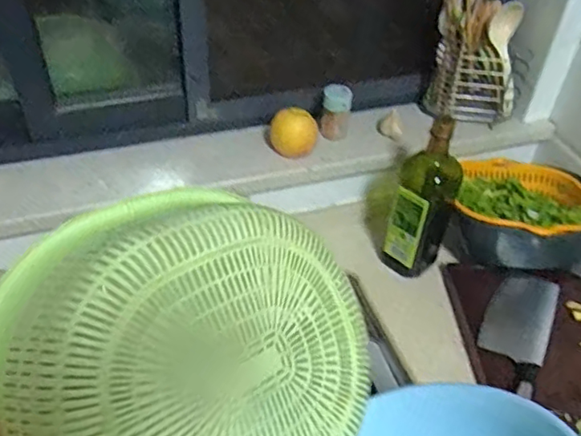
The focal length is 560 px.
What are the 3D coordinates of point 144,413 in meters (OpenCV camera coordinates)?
(-0.090, 0.121, 0.348)

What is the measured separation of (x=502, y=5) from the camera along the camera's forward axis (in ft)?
2.96

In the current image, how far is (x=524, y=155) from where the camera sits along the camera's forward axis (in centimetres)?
107.3

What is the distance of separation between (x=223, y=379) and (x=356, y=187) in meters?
0.66

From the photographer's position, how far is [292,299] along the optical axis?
43.1cm

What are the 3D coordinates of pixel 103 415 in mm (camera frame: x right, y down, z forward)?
(-111, 117, 333)

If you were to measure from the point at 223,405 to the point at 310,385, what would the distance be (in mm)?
78

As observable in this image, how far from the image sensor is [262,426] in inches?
15.51

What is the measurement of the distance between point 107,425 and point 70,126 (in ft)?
2.06

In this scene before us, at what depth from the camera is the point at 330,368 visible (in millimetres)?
442

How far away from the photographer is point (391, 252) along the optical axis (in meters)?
0.91

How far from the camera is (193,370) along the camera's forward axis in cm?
37.2

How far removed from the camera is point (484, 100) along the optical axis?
969 millimetres

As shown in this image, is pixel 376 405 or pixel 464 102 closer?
pixel 376 405

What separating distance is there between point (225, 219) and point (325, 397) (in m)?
0.16

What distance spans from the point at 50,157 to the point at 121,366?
2.024 feet

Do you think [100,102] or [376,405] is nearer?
[376,405]

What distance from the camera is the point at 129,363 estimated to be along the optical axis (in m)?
0.35

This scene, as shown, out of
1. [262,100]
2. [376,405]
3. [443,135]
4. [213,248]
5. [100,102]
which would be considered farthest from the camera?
[262,100]

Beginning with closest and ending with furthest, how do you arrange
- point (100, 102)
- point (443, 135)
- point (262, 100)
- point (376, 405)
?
1. point (376, 405)
2. point (443, 135)
3. point (100, 102)
4. point (262, 100)

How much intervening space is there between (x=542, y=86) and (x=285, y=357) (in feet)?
2.51

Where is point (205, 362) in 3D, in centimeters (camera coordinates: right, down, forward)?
(-5.7, 9.7, 37.8)

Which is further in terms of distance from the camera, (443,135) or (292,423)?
(443,135)
